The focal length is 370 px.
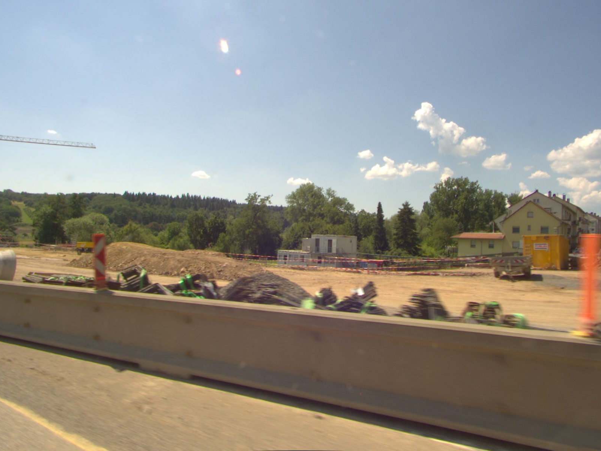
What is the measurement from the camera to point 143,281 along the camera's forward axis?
8.22 meters

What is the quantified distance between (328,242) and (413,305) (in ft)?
150

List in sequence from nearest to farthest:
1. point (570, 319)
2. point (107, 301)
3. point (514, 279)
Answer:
1. point (107, 301)
2. point (570, 319)
3. point (514, 279)

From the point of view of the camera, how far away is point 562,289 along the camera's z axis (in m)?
16.1

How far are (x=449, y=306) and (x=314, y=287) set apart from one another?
6.57 meters

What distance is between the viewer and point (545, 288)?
54.6 ft

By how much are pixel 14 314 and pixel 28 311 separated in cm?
37

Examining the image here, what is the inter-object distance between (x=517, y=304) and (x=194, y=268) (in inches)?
636

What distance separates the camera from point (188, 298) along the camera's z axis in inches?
334

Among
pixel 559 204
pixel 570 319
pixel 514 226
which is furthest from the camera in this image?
pixel 559 204

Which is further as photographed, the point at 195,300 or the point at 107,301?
the point at 195,300

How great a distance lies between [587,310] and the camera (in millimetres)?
11502

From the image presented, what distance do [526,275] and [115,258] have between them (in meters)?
25.8

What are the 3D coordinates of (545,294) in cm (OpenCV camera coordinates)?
(991, 270, 1495)

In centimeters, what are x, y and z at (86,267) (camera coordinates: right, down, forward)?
(-1468, 277, 2512)

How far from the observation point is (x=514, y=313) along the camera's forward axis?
10776 millimetres

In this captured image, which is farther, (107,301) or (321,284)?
(321,284)

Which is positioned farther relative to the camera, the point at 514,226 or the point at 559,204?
the point at 559,204

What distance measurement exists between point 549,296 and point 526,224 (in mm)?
63430

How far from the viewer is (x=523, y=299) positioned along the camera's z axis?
561 inches

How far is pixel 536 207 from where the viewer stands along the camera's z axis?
6817 centimetres

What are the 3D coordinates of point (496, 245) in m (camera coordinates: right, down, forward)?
(38.12, 3.87, 72.13)

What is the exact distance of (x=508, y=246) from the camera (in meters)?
70.8
